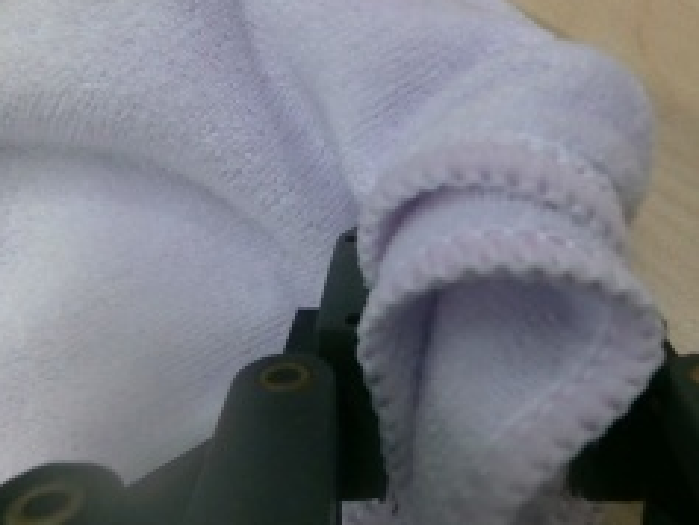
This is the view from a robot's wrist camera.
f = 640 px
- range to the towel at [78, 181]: 13.2 cm
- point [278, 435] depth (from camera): 6.3 cm
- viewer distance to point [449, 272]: 6.9 cm
